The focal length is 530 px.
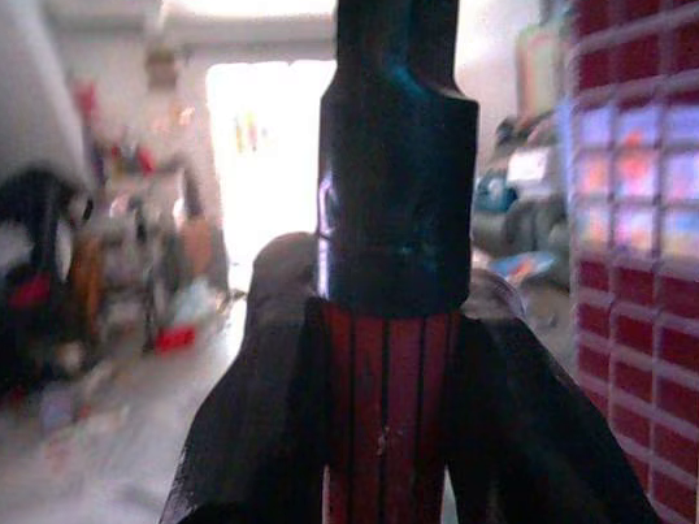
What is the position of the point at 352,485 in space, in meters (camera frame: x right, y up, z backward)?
(0.000, -0.035, -0.082)

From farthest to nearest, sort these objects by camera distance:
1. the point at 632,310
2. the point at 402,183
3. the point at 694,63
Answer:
the point at 632,310, the point at 694,63, the point at 402,183

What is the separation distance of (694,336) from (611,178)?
167mm

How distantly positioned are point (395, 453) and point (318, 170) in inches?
1.67

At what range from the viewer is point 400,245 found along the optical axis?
2.61 inches

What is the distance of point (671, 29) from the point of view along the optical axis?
0.456 meters

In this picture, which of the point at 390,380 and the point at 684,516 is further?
the point at 684,516

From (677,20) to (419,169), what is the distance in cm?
50.8

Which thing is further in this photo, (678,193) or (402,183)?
(678,193)

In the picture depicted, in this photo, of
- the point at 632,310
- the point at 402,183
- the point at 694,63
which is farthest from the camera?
the point at 632,310

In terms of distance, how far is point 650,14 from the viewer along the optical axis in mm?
473

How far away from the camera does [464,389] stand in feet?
0.249

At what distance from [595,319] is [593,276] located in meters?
0.048

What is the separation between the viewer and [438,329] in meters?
0.072

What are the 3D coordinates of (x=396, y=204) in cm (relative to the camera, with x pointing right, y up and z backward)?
(0.6, 0.7, -6.5)

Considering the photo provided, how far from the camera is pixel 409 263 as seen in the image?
67 mm

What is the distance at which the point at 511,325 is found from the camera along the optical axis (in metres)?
0.074

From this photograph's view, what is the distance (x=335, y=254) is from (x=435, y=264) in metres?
0.013

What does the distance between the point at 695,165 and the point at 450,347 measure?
1.550 ft

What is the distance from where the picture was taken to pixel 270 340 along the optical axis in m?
0.071

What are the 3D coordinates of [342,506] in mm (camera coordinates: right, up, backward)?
(-1, -39, -84)

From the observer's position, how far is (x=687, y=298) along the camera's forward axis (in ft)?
1.537

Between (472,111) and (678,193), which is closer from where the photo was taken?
(472,111)
